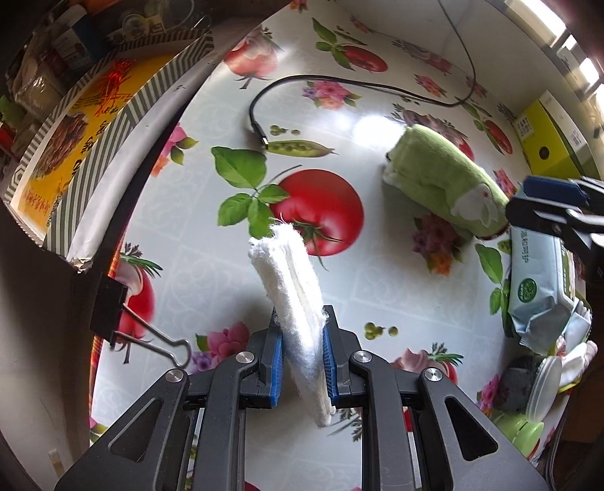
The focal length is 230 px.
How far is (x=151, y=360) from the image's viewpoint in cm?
12.7

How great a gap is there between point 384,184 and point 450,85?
0.949 ft

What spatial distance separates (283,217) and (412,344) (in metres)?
0.131

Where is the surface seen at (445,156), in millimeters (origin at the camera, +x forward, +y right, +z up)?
(126, 99, 66)

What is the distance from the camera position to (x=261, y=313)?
143 mm

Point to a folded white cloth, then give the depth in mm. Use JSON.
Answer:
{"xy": [290, 295], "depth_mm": 92}

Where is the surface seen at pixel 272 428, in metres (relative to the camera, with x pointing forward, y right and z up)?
(0.125, -0.019, -0.120)

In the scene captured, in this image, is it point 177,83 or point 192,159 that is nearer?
point 192,159

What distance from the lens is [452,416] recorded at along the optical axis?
4.8 cm

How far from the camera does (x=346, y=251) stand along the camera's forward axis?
158 mm

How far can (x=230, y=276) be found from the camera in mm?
146

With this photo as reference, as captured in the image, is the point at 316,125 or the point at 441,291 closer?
the point at 441,291

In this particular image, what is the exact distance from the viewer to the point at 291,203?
162mm

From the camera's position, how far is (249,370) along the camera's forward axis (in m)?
0.074

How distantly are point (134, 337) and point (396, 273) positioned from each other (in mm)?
198

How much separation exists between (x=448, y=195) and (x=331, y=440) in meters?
0.199

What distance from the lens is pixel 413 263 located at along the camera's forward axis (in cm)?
16.1

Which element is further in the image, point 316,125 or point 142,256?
point 316,125
